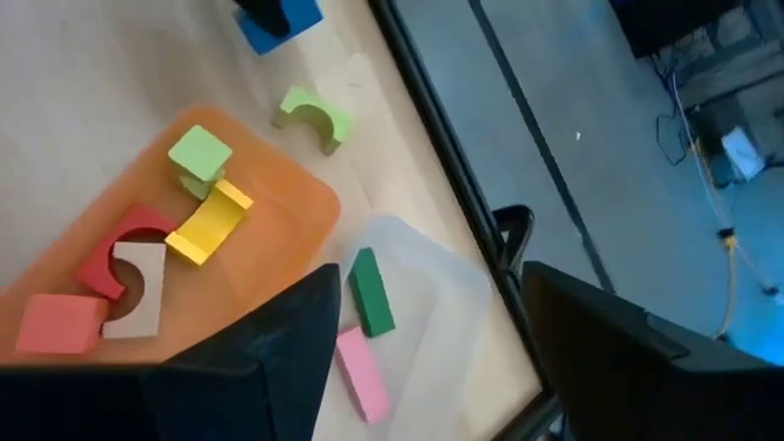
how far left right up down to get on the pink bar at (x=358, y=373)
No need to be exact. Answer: Left by 2 in, down by 7 in.
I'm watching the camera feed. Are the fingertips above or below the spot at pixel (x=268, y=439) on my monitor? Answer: Above.
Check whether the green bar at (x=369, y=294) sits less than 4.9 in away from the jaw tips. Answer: No.
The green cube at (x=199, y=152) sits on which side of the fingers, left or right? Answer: Left.
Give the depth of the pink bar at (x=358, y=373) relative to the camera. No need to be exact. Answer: 13 in.
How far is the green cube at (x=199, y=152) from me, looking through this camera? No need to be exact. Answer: 10 in.
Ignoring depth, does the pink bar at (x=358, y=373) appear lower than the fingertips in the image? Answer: Yes.
